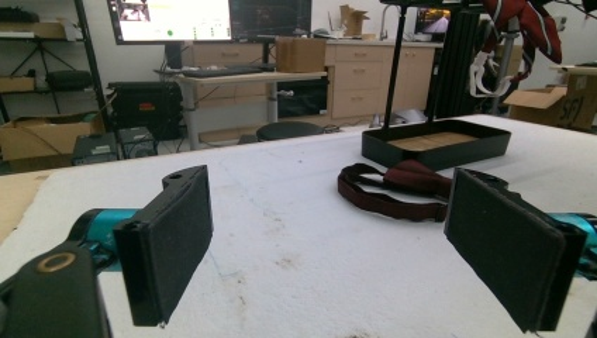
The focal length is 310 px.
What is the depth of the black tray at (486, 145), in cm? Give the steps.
True size ≈ 20.3 cm
Edge pixels: (362, 154), (510, 136)
Size in the image = √((510 - 362)² + (154 - 136)²) = 149 px
Depth = focal length · true size / size in the image = 310 · 20.3 / 149 = 42.2 cm
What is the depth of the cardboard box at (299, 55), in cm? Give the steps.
True size ≈ 26.3 cm
Edge pixels: (276, 55), (324, 55)
Size in the image = 324 - 276 = 48 px
Depth = focal length · true size / size in the image = 310 · 26.3 / 48 = 169.9 cm
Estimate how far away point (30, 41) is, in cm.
227.9
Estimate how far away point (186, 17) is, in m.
1.53
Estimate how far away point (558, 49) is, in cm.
30.4
